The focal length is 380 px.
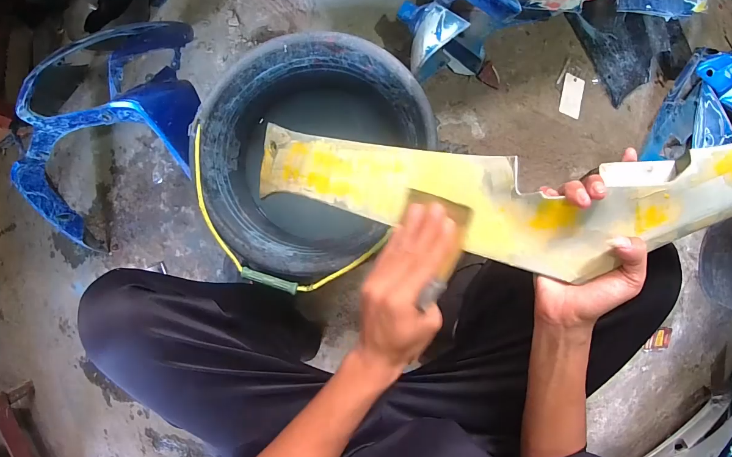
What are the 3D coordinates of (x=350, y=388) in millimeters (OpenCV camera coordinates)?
(-14, 157, 344)

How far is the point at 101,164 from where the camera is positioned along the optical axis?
28.08 inches

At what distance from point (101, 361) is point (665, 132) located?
1114 mm

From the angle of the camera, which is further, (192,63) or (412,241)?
(192,63)

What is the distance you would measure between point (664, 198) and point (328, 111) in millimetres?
499

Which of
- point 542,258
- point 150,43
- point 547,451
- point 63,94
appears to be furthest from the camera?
point 63,94

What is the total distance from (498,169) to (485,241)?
0.064m

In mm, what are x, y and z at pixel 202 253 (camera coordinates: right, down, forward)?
(-334, 54, 720)

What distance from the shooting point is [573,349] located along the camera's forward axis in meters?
0.289

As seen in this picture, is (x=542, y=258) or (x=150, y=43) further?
(x=150, y=43)

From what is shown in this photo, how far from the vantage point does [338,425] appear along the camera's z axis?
0.339 metres

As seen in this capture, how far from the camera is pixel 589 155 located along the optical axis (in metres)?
0.715

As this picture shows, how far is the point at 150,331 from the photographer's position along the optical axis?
0.295m

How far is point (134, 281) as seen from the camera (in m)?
0.304

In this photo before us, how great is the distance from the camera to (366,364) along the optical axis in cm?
35.1

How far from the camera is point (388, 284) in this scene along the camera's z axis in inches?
13.00

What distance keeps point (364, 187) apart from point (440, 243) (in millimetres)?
109

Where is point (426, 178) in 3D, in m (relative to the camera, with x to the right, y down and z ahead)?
(0.059, -0.048, 0.358)

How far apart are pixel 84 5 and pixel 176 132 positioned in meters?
0.642

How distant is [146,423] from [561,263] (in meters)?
0.939

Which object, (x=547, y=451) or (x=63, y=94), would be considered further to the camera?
(x=63, y=94)

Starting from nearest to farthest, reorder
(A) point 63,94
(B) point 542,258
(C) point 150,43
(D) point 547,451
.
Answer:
(B) point 542,258 → (D) point 547,451 → (C) point 150,43 → (A) point 63,94

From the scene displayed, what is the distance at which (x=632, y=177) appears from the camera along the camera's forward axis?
0.266 metres
